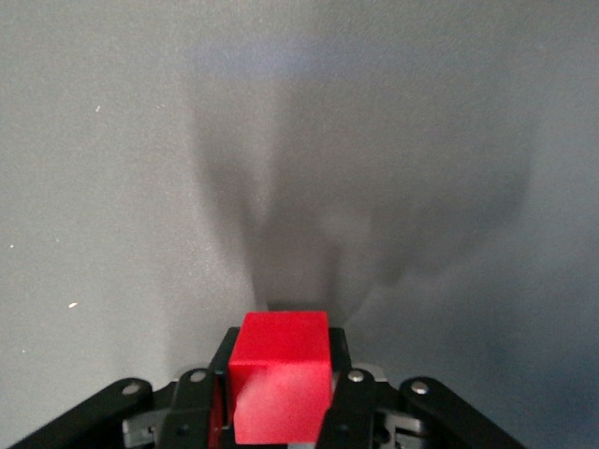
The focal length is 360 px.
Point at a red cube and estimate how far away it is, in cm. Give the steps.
Position in the image: (279, 364)
Edge pixels: (230, 379), (331, 376)
Span in the image = sqrt((331 - 230)**2 + (379 - 376)**2) = 101 px
True span ~ 3.3 cm
Depth = focal length * true span / span in the image = 360 * 3.3 / 101 = 11.8 cm
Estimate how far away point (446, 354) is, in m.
0.183
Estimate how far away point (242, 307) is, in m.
0.176
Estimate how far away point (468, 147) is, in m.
0.147
